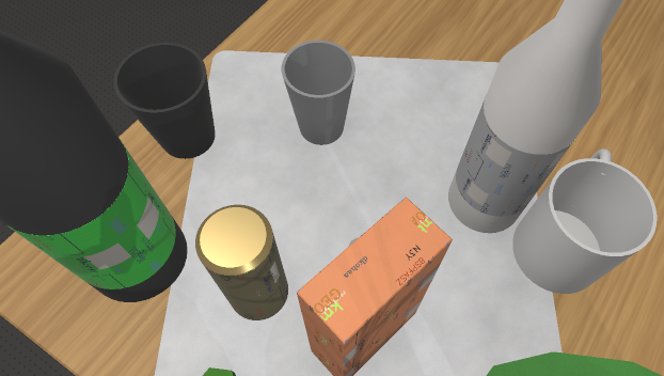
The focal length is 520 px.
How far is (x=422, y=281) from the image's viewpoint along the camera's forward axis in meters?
0.35

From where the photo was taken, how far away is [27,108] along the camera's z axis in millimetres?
278

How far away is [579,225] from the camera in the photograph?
0.51 m

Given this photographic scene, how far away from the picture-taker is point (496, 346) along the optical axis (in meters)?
0.46

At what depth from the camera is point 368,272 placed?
1.007 ft

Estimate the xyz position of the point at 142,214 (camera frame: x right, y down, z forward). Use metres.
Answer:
(-0.138, 0.019, 0.399)

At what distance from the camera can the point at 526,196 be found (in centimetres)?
44.3

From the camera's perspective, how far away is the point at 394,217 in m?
0.32

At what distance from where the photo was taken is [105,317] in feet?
1.58

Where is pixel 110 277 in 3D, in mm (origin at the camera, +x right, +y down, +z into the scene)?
(-171, 70, 425)

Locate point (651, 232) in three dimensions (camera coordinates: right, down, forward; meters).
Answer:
(0.257, 0.035, 0.399)

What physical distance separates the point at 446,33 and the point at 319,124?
0.23 metres

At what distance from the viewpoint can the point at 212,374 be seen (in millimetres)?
439

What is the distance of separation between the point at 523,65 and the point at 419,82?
26.4 cm

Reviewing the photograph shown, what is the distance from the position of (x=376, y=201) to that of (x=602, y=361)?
33.9 centimetres
